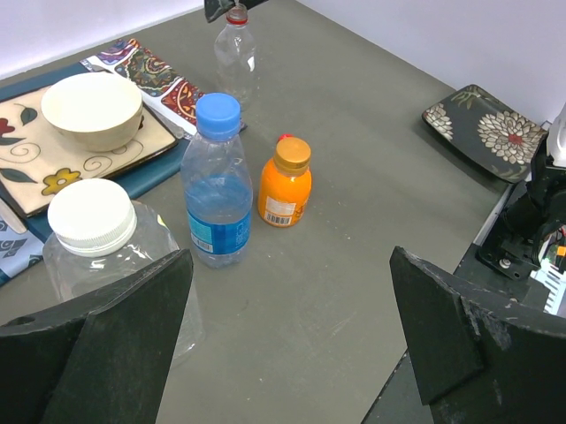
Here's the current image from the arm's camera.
**Question:** With pixel x growing to the right, is the x of the blue cap seen at [217, 112] minus the x of the white cap seen at [91, 215] positive or negative?
**Answer:** positive

**Question:** Suppose you trimmed away the left half of the picture. Would most of the white cap seen at [91, 215] remain?
**Answer:** no

